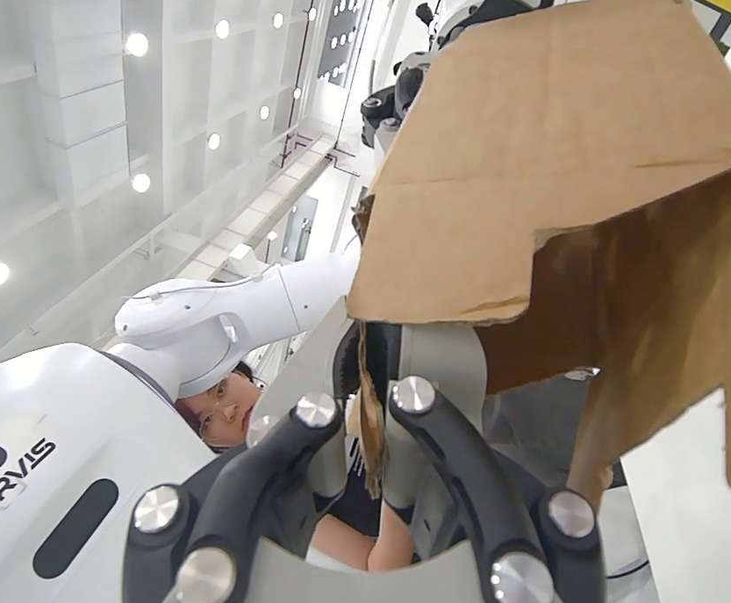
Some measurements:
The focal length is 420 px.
[request] From this vantage point, how far off is the spot at pixel (60, 432)?
1: 0.31 m
2: 1.02 m
3: 1.87 m
4: 0.56 m
[reply] 1: 0.31 m
[request] Tell me how far into the scene the spot at pixel (147, 46) sits, measured from the camera.
1: 7.57 m
2: 4.32 m
3: 13.28 m
4: 2.46 m
[reply] 2: 4.32 m
[request] Give me the depth of the spot at pixel (78, 19).
1: 3.72 m
2: 6.39 m
[reply] 1: 3.72 m
